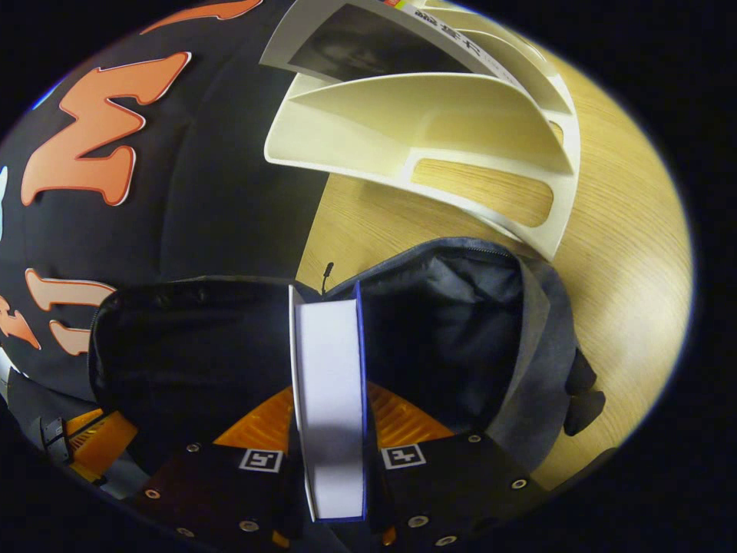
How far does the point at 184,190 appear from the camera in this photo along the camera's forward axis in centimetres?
31.7

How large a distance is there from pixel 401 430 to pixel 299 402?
49mm

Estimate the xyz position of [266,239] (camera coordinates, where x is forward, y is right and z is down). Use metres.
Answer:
(0.495, -0.220, -0.094)

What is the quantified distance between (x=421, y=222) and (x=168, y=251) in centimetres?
45.4

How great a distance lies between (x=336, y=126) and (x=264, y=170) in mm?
236

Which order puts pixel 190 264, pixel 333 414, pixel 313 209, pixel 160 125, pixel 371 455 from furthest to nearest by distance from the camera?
pixel 313 209, pixel 190 264, pixel 160 125, pixel 333 414, pixel 371 455

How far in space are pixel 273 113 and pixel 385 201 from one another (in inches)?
11.36

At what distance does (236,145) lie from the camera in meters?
0.333

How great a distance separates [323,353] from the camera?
0.109 m

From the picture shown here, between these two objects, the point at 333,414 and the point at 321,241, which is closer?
the point at 333,414

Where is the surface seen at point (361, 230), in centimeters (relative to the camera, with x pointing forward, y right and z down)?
(39.5, -0.9, -8.4)

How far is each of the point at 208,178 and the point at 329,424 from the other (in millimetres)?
451

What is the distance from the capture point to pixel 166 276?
383 millimetres

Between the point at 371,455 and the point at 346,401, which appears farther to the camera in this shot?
the point at 346,401

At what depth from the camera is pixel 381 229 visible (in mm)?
356

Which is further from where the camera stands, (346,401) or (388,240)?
(388,240)

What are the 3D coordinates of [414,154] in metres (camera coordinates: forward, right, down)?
(0.288, 0.069, -0.182)

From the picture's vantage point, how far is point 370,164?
0.897 ft

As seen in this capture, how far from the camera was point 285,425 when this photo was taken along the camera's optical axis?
0.087 meters

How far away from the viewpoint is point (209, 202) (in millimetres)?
363

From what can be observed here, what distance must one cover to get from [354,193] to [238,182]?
21.7cm

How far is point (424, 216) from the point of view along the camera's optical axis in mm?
294

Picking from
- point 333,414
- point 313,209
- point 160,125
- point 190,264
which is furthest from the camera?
point 313,209
